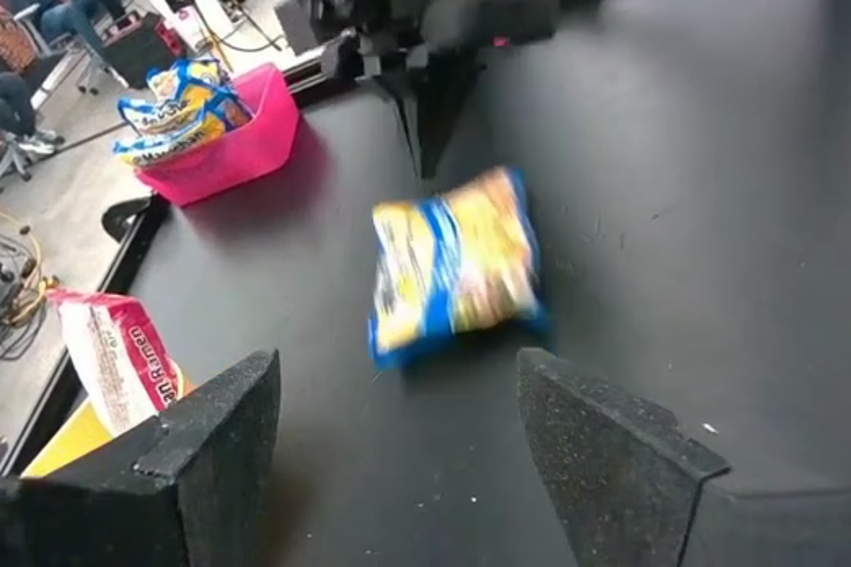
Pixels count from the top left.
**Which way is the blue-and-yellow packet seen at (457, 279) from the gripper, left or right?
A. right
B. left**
A

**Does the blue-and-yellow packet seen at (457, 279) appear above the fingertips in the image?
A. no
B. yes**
B

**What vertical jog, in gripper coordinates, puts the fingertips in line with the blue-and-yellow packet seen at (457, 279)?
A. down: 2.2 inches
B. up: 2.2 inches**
A

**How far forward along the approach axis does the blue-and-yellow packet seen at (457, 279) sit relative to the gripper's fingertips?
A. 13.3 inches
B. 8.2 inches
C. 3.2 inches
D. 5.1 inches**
B

